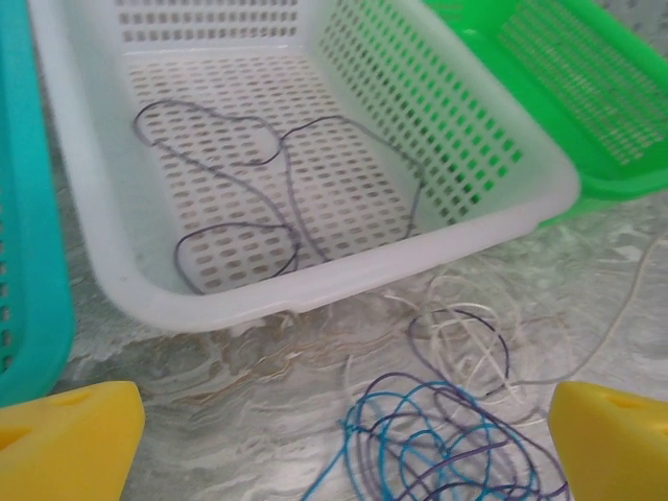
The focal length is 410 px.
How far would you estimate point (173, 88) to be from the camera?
34.9 cm

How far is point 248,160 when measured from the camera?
12.74 inches

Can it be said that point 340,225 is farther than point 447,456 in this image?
Yes

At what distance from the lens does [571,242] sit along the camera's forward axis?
370 mm

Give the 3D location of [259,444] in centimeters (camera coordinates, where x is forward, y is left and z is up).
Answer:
(22.1, 4.3, -10.4)

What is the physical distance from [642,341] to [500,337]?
0.131 m

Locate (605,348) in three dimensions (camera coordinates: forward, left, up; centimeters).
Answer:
(31.3, -20.6, -7.5)

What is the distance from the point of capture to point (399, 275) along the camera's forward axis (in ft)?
0.575

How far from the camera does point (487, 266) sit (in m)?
0.330

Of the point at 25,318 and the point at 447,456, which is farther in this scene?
the point at 447,456

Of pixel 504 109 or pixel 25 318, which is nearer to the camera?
pixel 25 318

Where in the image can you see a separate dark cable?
(246, 186)

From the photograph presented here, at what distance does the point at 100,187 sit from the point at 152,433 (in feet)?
0.425

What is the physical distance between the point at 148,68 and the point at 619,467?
40.8cm

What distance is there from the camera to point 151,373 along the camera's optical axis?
22.7 centimetres

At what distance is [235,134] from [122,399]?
0.926 ft

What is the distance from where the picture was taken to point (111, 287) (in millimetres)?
141

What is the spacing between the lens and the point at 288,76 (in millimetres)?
396
